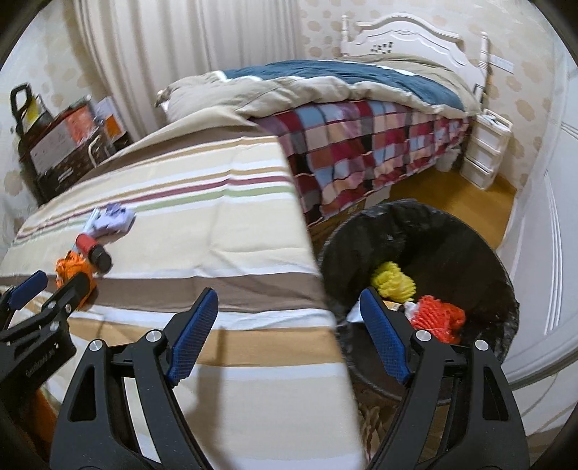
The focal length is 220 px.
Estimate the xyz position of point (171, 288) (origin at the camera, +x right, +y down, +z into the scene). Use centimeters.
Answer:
(-8.8, 4.1, 14.5)

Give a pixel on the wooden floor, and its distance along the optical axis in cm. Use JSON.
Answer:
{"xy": [452, 188], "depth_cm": 122.2}

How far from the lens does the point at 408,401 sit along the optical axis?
4.2 centimetres

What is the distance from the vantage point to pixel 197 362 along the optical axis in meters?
0.11

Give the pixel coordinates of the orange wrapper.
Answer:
[72, 266]

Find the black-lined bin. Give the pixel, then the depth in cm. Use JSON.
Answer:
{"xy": [415, 224], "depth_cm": 28.9}

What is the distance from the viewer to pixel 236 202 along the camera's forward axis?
0.21m

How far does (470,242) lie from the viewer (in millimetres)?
251

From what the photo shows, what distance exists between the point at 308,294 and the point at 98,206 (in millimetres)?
328

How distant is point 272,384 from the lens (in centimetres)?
10.0

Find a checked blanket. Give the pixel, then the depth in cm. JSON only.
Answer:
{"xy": [361, 152], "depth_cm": 63.7}

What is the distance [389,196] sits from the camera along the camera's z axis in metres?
1.18

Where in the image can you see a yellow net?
(394,280)

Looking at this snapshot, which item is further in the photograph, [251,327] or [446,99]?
[446,99]

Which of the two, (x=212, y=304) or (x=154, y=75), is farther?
(x=154, y=75)

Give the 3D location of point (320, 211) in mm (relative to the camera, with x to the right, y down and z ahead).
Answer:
(93, -66, 666)

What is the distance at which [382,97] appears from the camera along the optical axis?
1.814 feet

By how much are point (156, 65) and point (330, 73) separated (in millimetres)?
1662

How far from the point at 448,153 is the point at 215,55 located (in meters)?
2.02

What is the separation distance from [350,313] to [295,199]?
0.16 metres

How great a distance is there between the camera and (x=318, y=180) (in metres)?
0.59

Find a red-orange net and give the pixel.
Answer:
(439,318)

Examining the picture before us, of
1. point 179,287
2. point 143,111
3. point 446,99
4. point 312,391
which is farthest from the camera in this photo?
point 143,111
